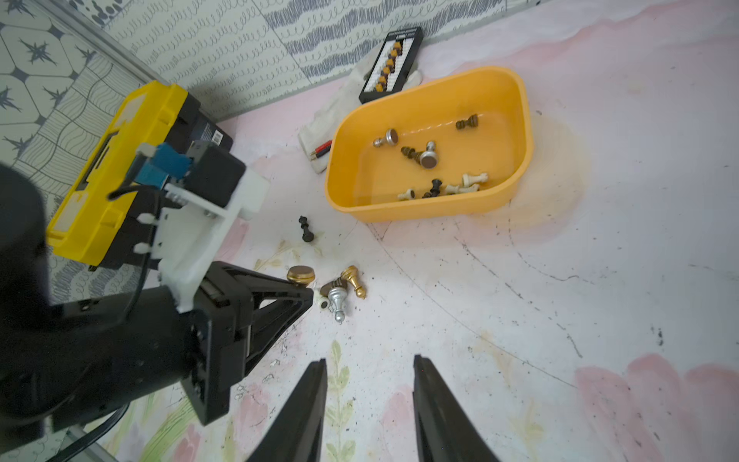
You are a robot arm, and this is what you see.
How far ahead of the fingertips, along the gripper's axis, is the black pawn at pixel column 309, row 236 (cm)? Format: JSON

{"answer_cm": 29.5}

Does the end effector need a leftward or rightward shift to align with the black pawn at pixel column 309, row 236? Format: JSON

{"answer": "left"}

